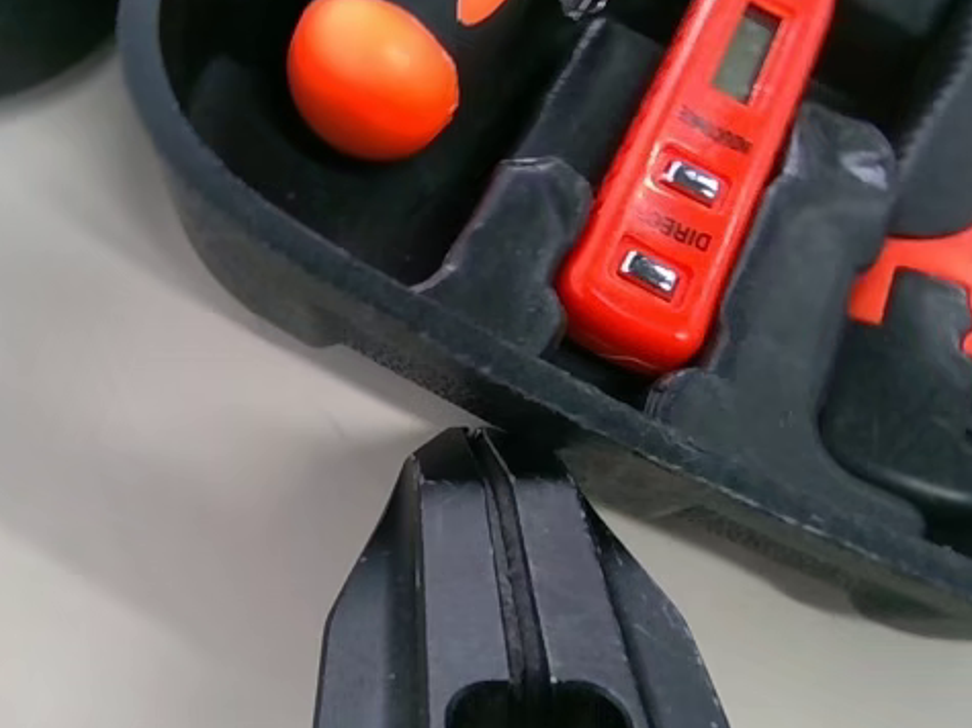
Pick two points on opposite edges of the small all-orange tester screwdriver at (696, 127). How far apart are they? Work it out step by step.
Actual size ≈ 1.9 cm
Opposite edges: (643, 106), (776, 159)
Size in pixels = √((776 - 643)² + (159 - 106)²) = 143 px
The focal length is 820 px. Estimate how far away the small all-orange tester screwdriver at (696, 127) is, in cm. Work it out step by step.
Depth = focal length × actual size / size in pixels = 820 × 1.9 / 143 = 10.9 cm
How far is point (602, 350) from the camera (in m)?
0.10
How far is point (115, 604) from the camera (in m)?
0.10
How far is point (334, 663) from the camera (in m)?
0.06
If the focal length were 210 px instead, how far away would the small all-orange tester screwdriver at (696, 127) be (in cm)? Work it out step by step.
Depth = focal length × actual size / size in pixels = 210 × 1.9 / 143 = 2.8 cm
